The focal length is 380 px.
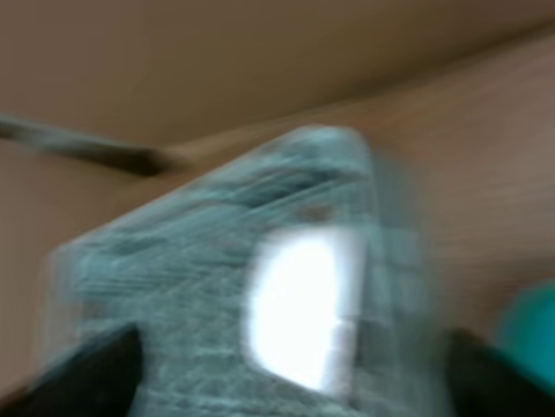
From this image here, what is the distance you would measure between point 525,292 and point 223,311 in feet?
0.985

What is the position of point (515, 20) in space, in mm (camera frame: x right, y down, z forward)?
(166, -131, 252)

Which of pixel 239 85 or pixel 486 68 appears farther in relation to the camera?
pixel 239 85

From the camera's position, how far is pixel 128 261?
1.753ft

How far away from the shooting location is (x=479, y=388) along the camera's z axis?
7.4cm

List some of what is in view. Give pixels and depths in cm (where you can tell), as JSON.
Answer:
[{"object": "white dish", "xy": [302, 307]}, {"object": "rack", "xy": [182, 289], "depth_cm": 47.2}]

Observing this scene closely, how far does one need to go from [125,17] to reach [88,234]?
1.437ft

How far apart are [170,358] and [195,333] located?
5.6 cm

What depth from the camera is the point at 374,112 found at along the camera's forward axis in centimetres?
37.0

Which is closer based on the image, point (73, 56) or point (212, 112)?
point (73, 56)

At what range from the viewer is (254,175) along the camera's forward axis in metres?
0.386

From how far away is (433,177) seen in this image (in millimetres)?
314

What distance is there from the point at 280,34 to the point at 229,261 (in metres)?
0.248

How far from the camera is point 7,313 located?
54.1cm

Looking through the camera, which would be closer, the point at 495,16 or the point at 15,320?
the point at 495,16

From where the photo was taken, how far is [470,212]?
11.25 inches

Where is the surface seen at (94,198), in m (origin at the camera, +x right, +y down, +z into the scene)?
(-0.306, -0.016, 0.643)

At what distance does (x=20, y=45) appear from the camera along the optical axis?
1.042 ft
